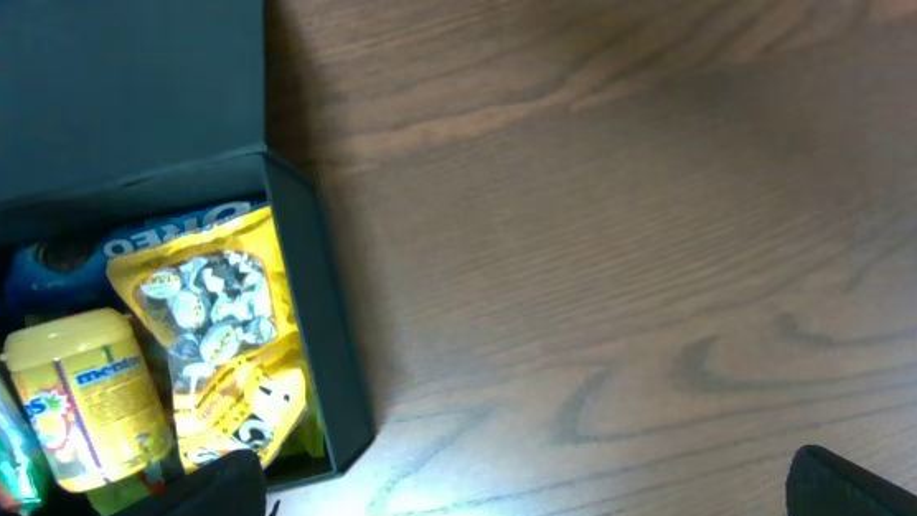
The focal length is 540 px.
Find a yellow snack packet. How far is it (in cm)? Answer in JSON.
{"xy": [202, 286], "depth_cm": 30.3}
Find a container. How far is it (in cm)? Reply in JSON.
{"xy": [73, 361], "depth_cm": 29.6}
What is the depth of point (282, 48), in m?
0.369
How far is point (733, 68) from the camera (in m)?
0.380
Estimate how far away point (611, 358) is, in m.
0.372
